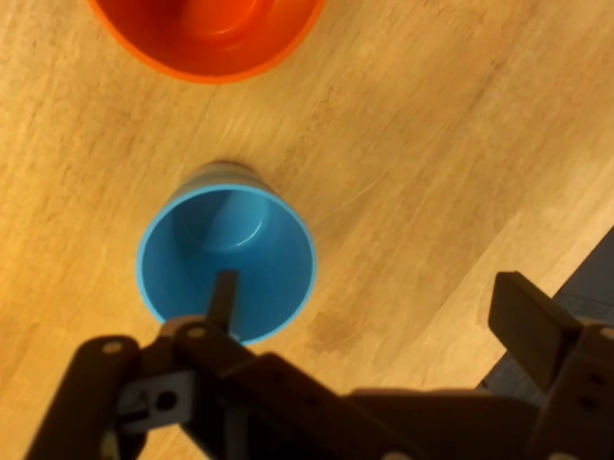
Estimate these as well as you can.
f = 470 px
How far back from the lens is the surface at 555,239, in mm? 329 mm
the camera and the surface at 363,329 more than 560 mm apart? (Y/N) N
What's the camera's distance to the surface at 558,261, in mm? 336 mm
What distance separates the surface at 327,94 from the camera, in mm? 263 mm
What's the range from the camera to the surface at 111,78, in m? 0.237 m
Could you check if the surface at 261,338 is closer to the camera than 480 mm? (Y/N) Y
